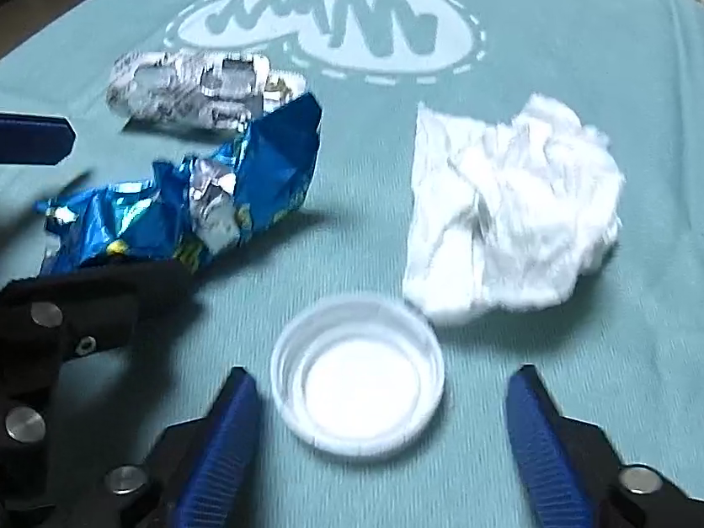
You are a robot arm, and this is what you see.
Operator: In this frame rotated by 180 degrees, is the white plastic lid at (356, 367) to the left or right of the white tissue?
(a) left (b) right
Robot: (b)
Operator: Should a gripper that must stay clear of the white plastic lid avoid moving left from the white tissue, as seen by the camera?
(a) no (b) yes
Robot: (b)
